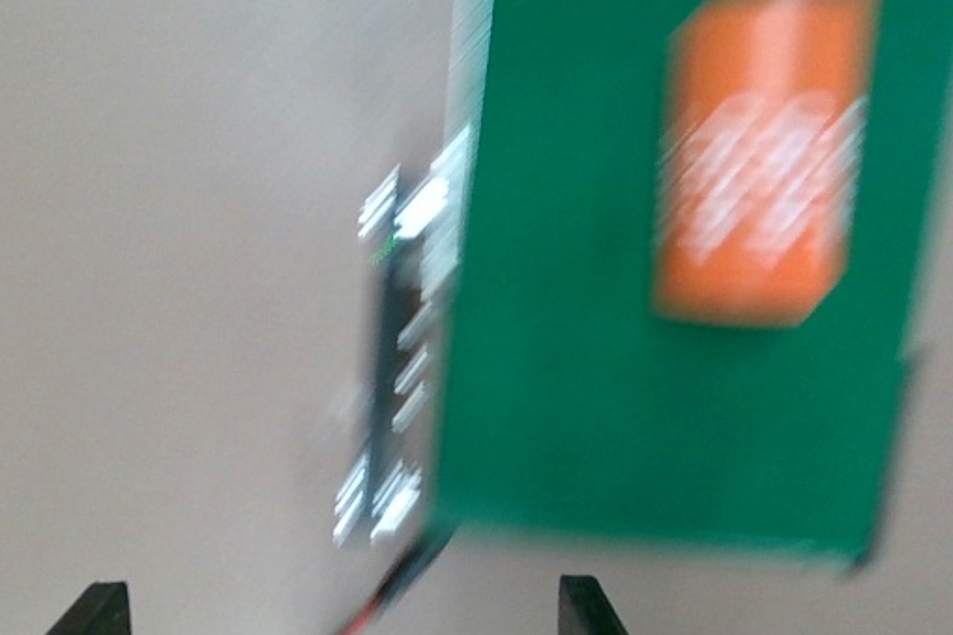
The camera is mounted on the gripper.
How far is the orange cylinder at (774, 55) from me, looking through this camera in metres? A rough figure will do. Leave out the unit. 0.20
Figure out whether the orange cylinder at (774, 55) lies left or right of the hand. right
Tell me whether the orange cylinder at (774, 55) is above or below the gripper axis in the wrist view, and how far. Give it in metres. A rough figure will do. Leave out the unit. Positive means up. 0.13
